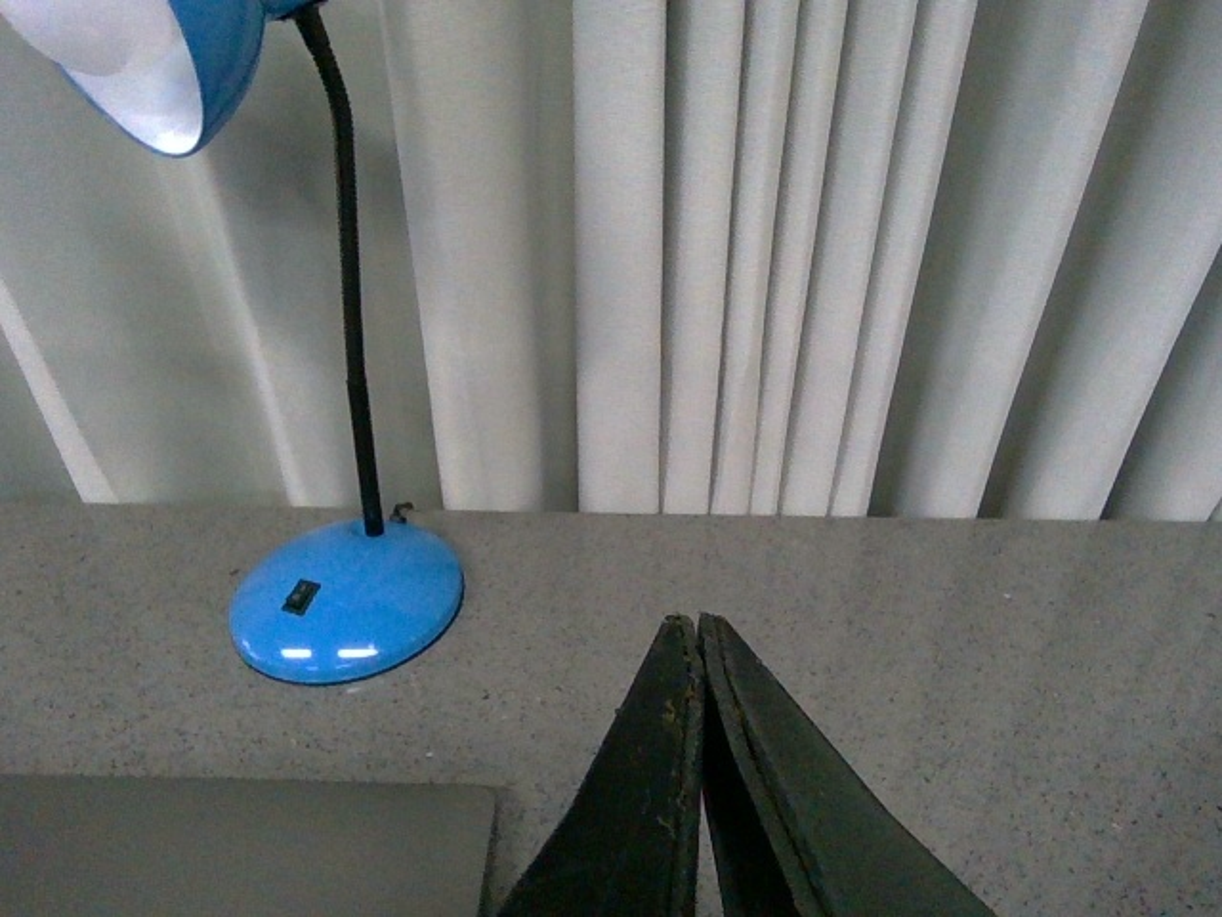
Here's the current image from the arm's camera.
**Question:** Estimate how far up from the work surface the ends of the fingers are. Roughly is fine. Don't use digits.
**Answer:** ten inches

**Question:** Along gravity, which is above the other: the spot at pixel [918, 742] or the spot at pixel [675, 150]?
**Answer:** the spot at pixel [675, 150]

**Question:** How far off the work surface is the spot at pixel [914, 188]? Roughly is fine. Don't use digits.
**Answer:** nine inches

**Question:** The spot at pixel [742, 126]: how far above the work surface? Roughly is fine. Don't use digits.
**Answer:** ten inches

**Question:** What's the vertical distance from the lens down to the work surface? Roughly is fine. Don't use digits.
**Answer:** thirteen inches

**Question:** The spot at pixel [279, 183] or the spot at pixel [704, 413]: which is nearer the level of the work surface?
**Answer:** the spot at pixel [704, 413]

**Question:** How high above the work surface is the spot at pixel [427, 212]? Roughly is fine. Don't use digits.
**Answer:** eight inches

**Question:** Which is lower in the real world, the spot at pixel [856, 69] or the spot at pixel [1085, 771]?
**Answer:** the spot at pixel [1085, 771]

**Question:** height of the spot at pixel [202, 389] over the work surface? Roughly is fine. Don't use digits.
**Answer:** three inches

